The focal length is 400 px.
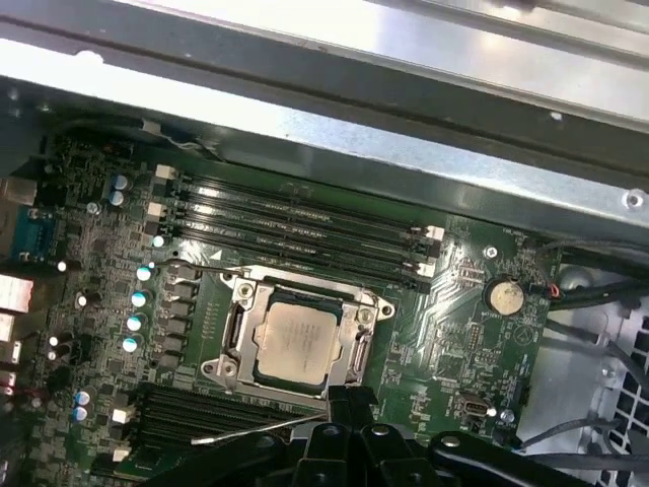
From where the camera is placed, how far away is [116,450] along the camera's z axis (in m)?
0.218

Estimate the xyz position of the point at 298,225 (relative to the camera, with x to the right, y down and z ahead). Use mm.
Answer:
(-14, -14, 233)

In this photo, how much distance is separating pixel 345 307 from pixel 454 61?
0.172 metres

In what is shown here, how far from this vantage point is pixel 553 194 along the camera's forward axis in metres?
0.085

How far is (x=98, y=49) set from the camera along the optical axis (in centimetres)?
8.0

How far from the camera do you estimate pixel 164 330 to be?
0.235m

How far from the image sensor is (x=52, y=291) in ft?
0.725

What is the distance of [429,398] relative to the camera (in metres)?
0.244

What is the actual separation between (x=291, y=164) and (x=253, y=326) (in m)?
0.093

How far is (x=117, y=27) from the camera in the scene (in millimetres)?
78

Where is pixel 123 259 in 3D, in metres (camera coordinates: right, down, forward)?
(-0.116, 0.006, 0.232)

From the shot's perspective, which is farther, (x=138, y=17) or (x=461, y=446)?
(x=461, y=446)

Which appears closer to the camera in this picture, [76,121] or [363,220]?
[76,121]

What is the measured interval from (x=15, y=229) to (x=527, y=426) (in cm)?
33.1

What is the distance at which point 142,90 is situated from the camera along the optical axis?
0.081 meters

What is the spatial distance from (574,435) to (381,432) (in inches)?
8.81

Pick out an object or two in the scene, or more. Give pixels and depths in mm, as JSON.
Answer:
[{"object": "coin battery", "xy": [502, 294], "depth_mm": 235}, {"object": "motherboard socket", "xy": [234, 330], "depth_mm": 232}, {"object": "cpu", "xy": [296, 340], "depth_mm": 230}]
